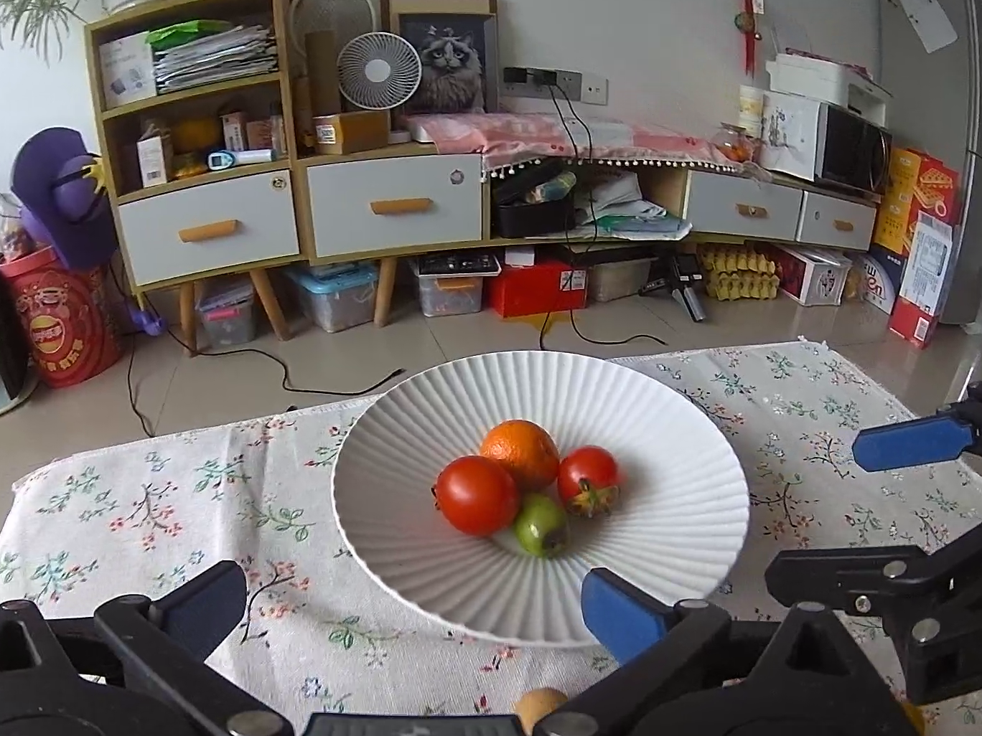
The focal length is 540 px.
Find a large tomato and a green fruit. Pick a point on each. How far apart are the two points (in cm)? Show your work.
Large tomato: pixel (477, 496), depth ≈ 24.7 cm
Green fruit: pixel (542, 526), depth ≈ 24.5 cm
Gap across the image ≈ 3.4 cm
Depth gap = 24.7 − 24.5 = 0.2 cm
Distance = √(gap across the image² + depth gap²) = √(3.4² + 0.2²) = 3.4 cm
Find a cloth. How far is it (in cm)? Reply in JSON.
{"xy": [143, 516], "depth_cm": 30.3}
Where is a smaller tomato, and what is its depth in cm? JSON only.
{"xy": [588, 476], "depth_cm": 25.9}
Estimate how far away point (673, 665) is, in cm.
7.1
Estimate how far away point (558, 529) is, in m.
0.245
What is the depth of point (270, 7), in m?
0.764
